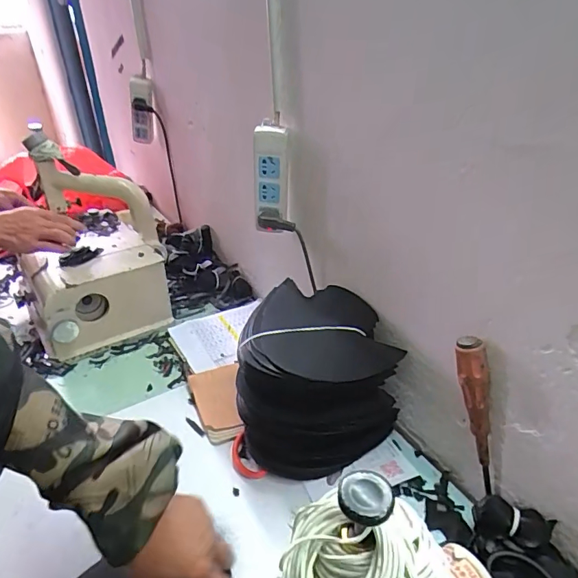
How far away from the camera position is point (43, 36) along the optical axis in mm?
2317

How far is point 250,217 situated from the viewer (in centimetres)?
117.7

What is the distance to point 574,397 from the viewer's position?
43.3 centimetres

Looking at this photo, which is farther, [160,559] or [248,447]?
[248,447]

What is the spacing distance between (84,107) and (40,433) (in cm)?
241.7

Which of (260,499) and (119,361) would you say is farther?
(119,361)

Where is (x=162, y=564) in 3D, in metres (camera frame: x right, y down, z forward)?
(-0.113, 0.245, 0.409)

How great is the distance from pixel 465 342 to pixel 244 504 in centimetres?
34.0

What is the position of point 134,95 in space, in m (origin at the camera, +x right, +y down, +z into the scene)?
(-0.363, -0.457, 1.082)

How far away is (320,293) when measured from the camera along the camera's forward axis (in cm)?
66.3

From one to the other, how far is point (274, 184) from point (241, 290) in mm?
350

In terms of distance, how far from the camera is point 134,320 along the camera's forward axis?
90.3cm

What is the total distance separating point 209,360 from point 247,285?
0.233 meters

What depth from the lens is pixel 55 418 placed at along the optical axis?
1.177ft

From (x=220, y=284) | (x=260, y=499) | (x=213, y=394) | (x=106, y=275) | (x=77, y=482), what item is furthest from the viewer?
(x=220, y=284)

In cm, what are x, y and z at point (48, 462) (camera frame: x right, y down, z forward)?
(-18.3, 13.2, 35.0)

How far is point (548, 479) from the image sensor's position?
48.7 cm

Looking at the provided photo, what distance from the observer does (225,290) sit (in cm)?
99.6

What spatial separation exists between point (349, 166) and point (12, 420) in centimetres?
50.6

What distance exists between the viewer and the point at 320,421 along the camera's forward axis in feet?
1.855

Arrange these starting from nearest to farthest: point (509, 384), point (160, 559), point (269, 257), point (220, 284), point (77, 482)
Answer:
1. point (77, 482)
2. point (160, 559)
3. point (509, 384)
4. point (220, 284)
5. point (269, 257)

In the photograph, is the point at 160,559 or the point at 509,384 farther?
the point at 509,384

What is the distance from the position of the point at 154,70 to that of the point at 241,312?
21.54 inches
